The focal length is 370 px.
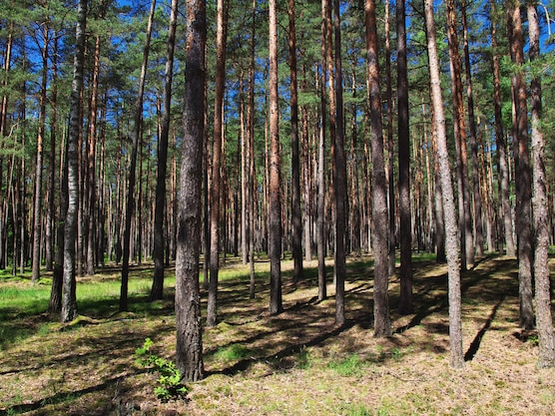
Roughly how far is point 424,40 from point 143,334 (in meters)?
16.8

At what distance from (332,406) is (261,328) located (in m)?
4.71

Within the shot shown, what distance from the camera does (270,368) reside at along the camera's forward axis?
7621 millimetres

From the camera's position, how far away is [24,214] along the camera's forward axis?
90.1 feet

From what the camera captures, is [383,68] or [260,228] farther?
[260,228]

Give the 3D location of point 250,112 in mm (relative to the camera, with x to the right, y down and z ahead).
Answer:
(-1278, -4437, 16995)

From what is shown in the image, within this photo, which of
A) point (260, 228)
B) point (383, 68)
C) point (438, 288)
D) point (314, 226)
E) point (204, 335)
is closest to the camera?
point (204, 335)

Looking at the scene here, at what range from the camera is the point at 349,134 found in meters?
32.6

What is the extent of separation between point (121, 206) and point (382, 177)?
109ft

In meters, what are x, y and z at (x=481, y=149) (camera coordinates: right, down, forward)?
(16.11, -4.66, 29.69)

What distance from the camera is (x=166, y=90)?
13.7 m

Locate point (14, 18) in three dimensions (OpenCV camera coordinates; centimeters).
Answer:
(-1161, -838, 1584)

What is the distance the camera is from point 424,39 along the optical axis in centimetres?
1705

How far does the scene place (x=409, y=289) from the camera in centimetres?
1088

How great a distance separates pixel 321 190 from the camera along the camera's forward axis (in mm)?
16016

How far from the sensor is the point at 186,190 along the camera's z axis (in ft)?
21.3

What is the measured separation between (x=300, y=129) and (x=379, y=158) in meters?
21.9

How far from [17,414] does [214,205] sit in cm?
671

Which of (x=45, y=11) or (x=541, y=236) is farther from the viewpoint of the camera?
(x=45, y=11)

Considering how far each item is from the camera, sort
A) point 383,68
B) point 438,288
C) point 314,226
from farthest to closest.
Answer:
point 314,226 → point 383,68 → point 438,288

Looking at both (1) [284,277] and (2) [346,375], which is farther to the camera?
(1) [284,277]

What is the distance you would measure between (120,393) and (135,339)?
11.3 feet

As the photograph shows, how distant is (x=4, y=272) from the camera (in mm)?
25206
